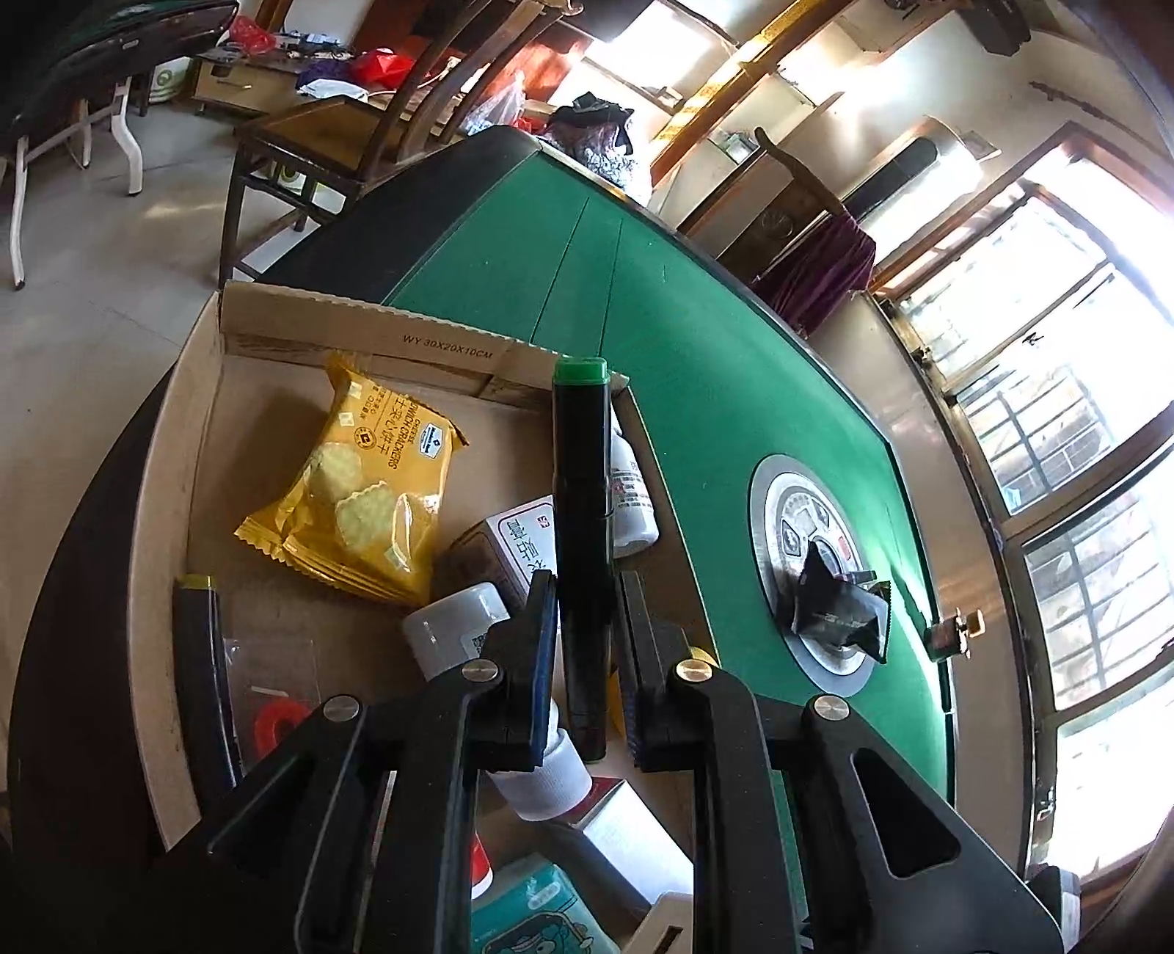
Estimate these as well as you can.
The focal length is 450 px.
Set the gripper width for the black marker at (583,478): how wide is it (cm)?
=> It's about 1.4 cm across.
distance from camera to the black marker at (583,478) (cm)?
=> Its depth is about 10.6 cm.
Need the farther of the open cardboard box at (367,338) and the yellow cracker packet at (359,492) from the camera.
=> The open cardboard box sits farther back.
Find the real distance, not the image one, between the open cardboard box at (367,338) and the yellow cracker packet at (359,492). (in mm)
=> About 73 mm.
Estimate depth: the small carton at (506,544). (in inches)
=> I'd say 5.8 in.
